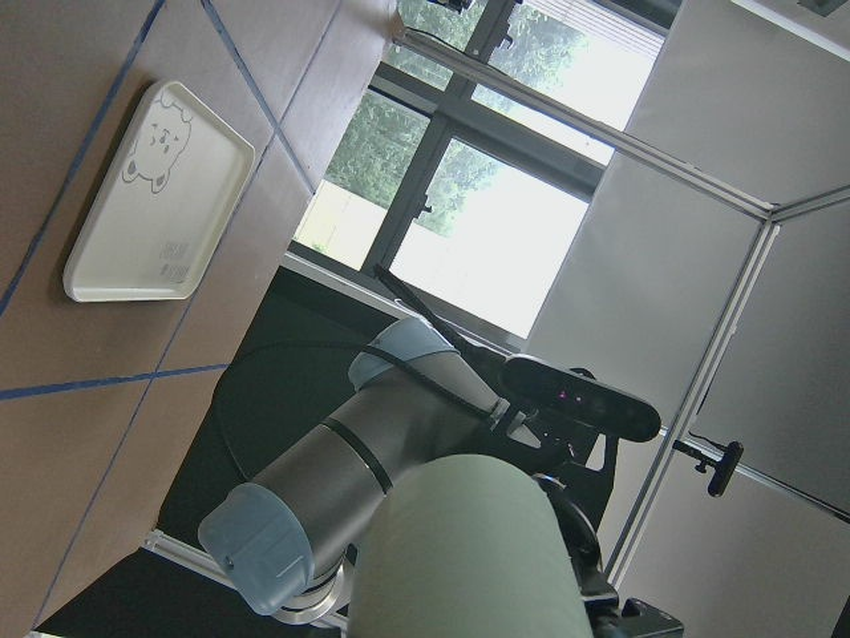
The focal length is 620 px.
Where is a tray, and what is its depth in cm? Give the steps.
Position in the image: (175, 180)
Edges: (118, 300), (209, 109)
Apparent size = sqrt((209 - 118)^2 + (300 - 109)^2) = 212 px
Real size: about 22.4 cm
Depth = focal length * real size / apparent size = 620 * 22.4 / 212 = 65.5 cm
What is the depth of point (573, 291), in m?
2.480
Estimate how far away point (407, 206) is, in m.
2.764
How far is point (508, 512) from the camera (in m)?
0.167
